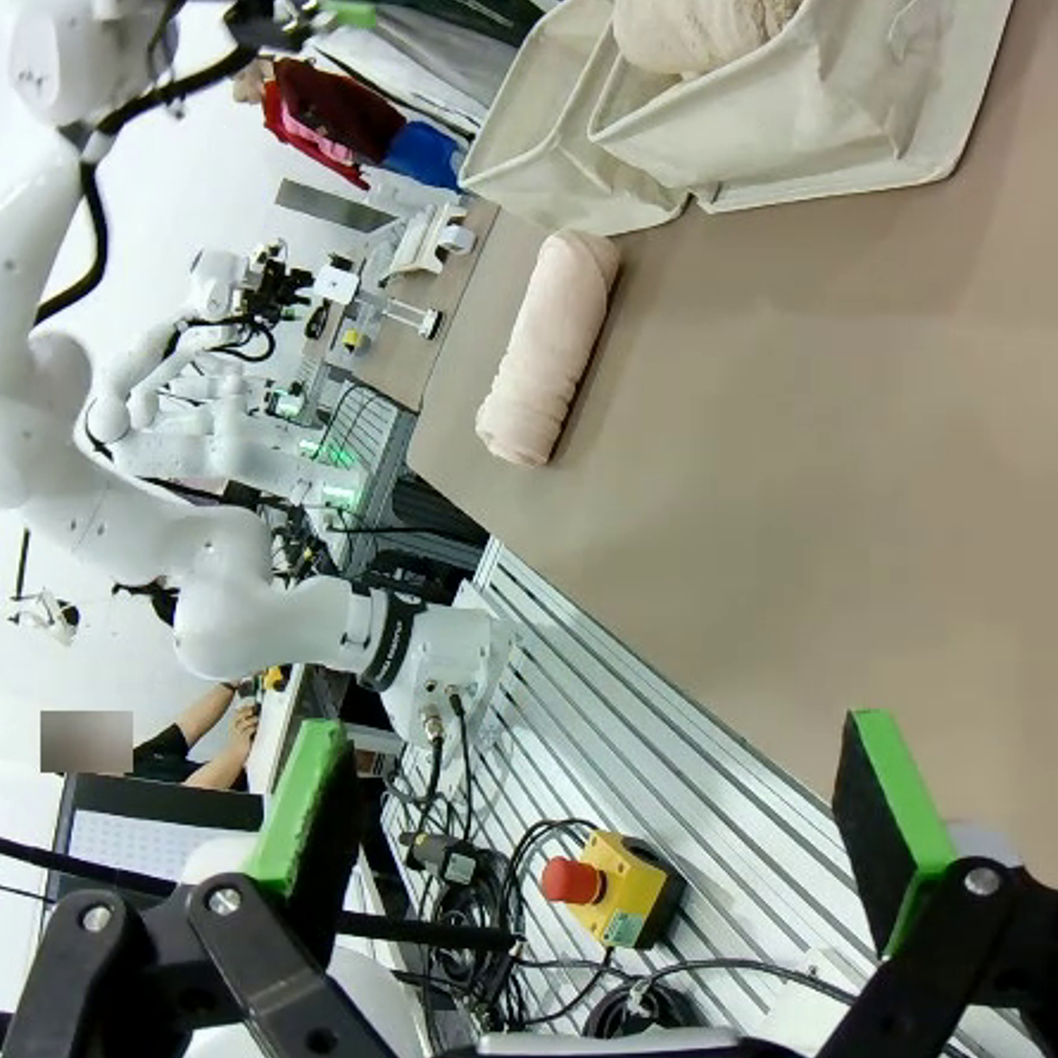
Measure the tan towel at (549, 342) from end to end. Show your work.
Actual size ≈ 21.5 cm
Opposite edges: (505, 460), (590, 235)
Apparent size = √((590 − 505)² + (460 − 235)²) = 241 px
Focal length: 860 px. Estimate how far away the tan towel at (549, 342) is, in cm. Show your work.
Depth = focal length × actual size / apparent size = 860 × 21.5 / 241 = 76.7 cm
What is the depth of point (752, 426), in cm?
53.5
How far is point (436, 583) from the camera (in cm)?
222.7
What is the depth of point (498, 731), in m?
1.02
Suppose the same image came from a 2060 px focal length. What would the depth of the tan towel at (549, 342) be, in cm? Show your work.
Depth = focal length × actual size / apparent size = 2060 × 21.5 / 241 = 183.8 cm
